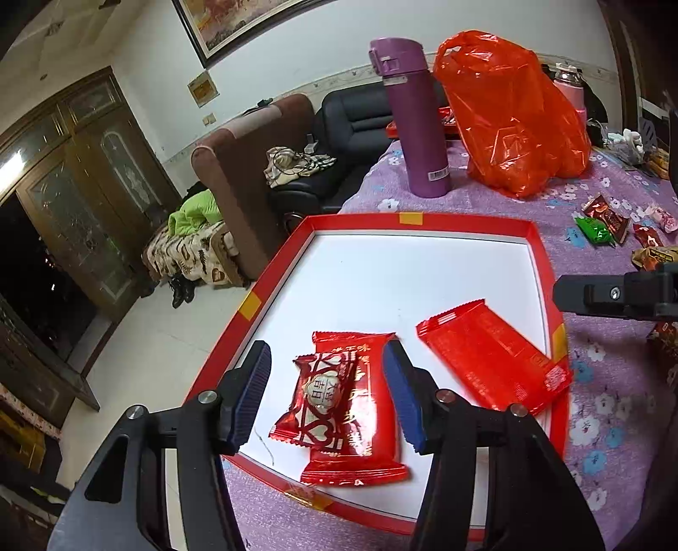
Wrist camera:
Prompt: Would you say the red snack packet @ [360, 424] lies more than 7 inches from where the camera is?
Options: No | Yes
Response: No

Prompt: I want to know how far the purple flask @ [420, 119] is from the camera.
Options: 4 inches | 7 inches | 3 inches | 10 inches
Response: 10 inches

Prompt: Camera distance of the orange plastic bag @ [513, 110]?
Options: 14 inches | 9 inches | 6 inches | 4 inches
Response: 9 inches

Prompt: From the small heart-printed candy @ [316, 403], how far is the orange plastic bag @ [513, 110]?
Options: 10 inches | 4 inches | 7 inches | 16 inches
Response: 16 inches

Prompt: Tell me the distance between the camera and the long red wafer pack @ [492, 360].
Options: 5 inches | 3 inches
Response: 5 inches

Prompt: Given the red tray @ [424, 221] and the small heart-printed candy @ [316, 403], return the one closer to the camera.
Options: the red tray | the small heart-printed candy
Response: the small heart-printed candy

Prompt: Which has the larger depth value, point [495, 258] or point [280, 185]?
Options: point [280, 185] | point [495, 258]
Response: point [280, 185]

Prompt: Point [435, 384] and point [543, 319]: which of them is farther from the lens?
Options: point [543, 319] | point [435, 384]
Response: point [543, 319]

